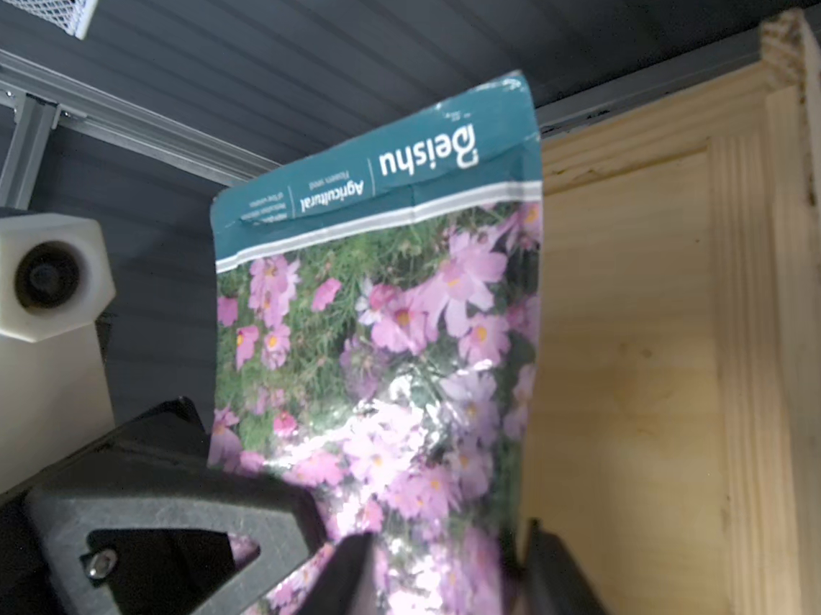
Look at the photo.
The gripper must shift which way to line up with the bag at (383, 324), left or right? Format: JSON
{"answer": "left"}
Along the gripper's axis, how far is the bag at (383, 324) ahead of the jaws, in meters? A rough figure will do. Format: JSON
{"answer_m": 0.04}
